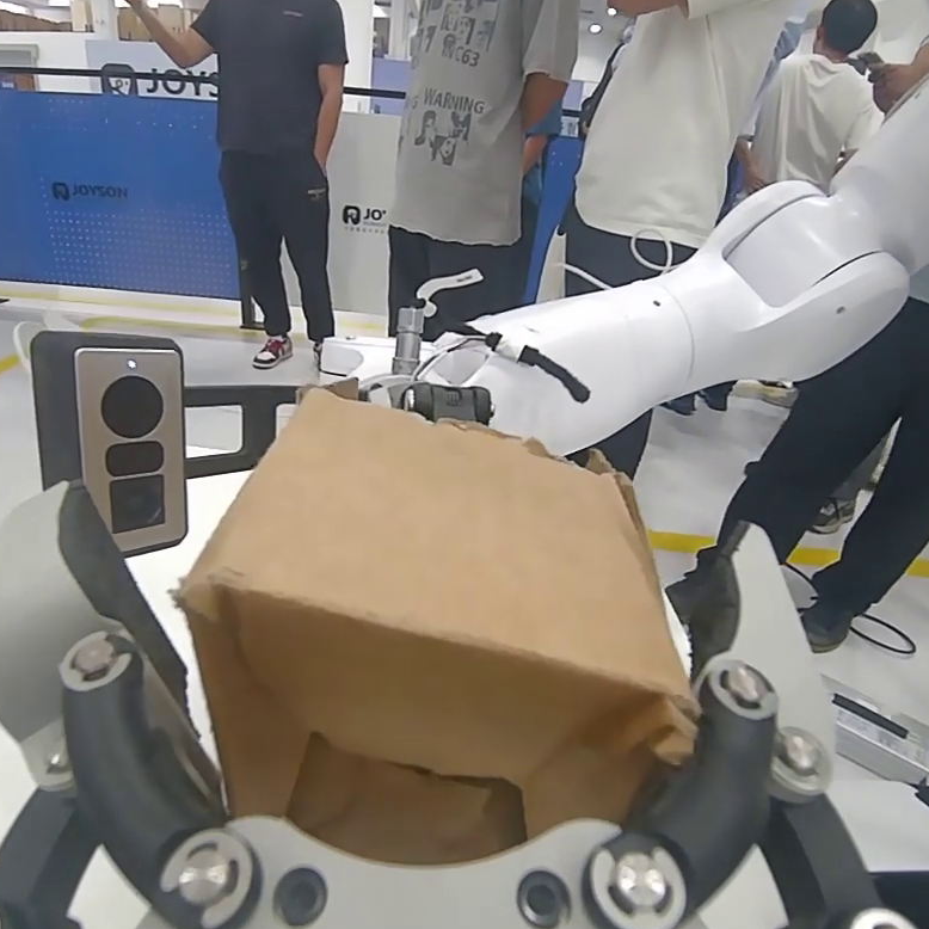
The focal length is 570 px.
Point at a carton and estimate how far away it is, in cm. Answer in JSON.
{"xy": [425, 597], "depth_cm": 8.3}
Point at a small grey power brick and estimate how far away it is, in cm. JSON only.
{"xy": [879, 733], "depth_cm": 109.9}
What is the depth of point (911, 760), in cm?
104.1
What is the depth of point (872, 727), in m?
1.113
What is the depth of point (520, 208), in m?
1.385
